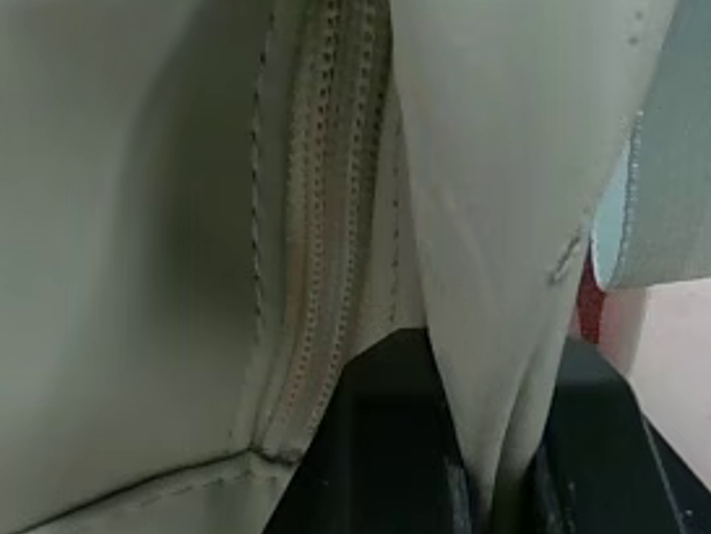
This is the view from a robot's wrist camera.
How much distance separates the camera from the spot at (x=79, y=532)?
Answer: roughly 4.4 inches
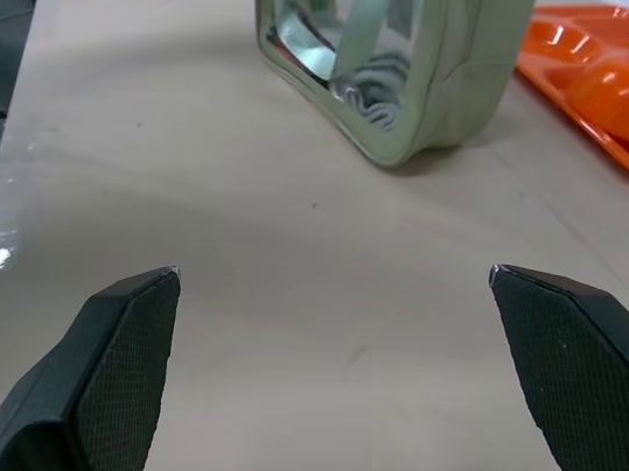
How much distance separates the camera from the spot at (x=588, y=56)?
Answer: roughly 19.6 inches
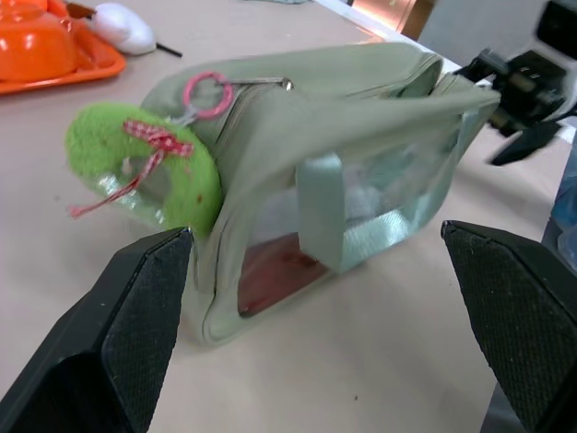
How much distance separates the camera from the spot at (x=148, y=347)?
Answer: roughly 2.8 inches
